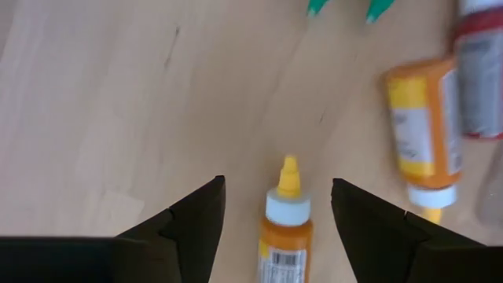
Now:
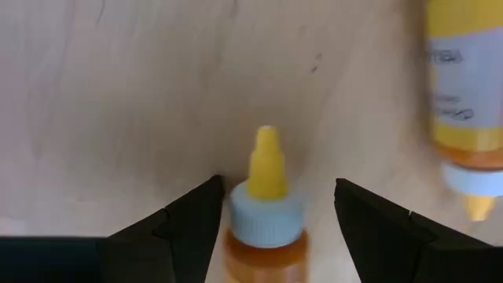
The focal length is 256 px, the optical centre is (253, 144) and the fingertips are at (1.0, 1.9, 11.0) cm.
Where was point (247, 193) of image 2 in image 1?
[276, 194]
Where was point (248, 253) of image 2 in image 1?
[275, 228]
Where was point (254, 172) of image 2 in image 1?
[281, 181]
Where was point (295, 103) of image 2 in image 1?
[308, 142]
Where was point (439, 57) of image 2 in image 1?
[397, 120]
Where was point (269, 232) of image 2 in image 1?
[288, 217]
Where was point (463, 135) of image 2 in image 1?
[415, 165]
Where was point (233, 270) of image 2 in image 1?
[265, 237]
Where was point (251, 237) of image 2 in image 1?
[277, 219]
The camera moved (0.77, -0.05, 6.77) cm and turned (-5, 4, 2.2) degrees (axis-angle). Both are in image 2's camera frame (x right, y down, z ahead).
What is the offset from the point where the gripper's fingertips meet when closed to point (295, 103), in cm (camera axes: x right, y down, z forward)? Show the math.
Match in image 1: (308, 142)
Lens distortion: small
Corrected for the turn = (308, 142) rotated by (5, -4, -2.2) degrees = (289, 118)
Disparity in y = 118 - 103 = 15 px
Pixels from centre = 118 - 144 = -26 px
Depth = (focal length · move down - pixels from centre · move ahead) / disparity = (256 · (-0.05) - (-26) · 6.77) / 15 = (-12.8 - (-176.02)) / 15 = 163.22 / 15 = 10.9 cm
Right of the camera = (x - centre x) · depth / focal length = (295 - 253) · 10.9 / 256 = 1.8 cm
Down from the camera = (y - centre y) · depth / focal length = (103 - 144) · 10.9 / 256 = -1.7 cm
Offset = (right, down, depth) - fingertips = (1.8, -1.7, 10.9) - (1.0, 1.9, 11.0) = (0.8, -3.6, -0.1) cm
Between the fingers? no
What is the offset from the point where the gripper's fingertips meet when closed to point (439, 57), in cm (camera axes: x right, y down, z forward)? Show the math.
Match in image 1: (397, 120)
Lens distortion: small
Corrected for the turn = (397, 120) rotated by (5, -4, -2.2) degrees = (375, 93)
Disparity in x = 375 - 439 = -64 px
Pixels from centre = 375 - 253 = 122 px
Depth = (focal length · move right - pixels from centre · move ahead) / disparity = (256 · 0.77 - 122 · 6.77) / (-64) = (197.12 - 825.94) / (-64) = -628.82 / (-64) = 9.8 cm
Right of the camera ≈ 7.3 cm
Down from the camera ≈ -3.4 cm
Offset = (right, down, depth) - fingertips = (7.3, -3.4, 9.8) - (1.0, 1.9, 11.0) = (6.3, -5.3, -1.2) cm
Between the fingers? no
